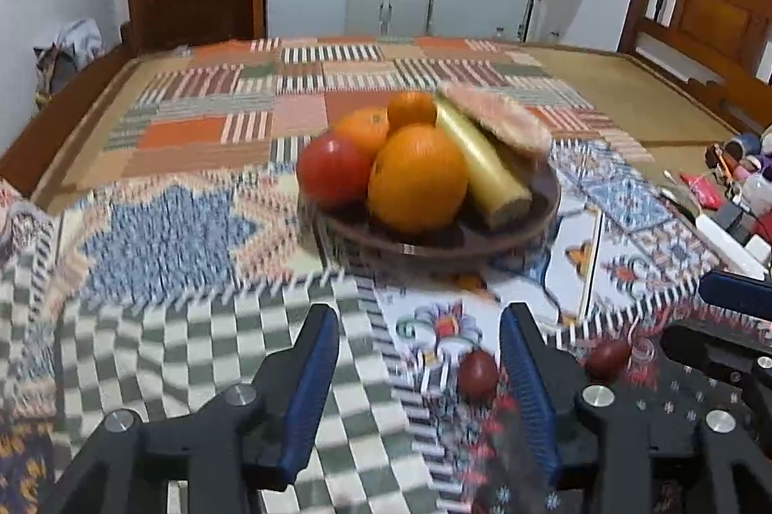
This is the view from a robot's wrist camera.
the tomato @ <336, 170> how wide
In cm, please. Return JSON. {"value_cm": 4.9}
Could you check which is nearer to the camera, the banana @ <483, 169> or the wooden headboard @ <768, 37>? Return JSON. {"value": "banana"}
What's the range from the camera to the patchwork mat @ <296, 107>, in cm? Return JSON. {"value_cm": 86.3}
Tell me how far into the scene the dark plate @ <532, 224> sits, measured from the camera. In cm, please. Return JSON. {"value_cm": 27.9}
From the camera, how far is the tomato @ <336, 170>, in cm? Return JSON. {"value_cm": 25.6}
